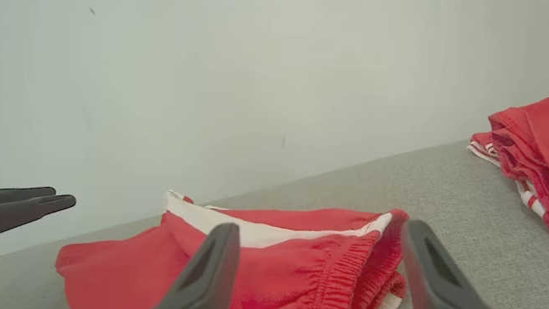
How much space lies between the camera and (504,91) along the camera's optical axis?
573mm

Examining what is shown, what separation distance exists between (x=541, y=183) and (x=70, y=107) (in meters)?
0.652

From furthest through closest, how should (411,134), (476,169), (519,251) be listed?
(411,134)
(476,169)
(519,251)

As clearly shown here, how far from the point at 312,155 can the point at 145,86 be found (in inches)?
10.40

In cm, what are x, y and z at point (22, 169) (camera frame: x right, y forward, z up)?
(-40.8, 72.9, -2.9)

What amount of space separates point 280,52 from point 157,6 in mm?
173

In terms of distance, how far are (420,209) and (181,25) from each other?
0.442m

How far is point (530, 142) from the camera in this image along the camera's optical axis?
284mm

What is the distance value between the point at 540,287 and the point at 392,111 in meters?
0.430

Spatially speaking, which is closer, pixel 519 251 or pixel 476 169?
pixel 519 251

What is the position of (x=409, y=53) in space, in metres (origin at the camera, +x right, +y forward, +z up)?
(0.190, 0.580, 0.142)

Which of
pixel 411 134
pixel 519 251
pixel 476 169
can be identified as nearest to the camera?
pixel 519 251

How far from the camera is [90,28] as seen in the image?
25.09 inches

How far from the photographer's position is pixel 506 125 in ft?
1.087

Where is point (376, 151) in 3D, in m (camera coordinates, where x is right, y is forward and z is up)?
(0.159, 0.632, 0.007)

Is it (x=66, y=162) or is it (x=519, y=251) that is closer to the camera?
(x=519, y=251)

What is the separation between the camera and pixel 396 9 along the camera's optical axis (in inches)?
22.28

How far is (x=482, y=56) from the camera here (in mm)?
564

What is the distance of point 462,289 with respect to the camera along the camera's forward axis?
0.077 meters

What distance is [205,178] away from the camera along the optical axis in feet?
2.270

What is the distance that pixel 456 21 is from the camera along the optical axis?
1.825 feet

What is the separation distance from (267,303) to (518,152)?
0.737ft

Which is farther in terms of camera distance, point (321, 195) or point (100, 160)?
point (100, 160)
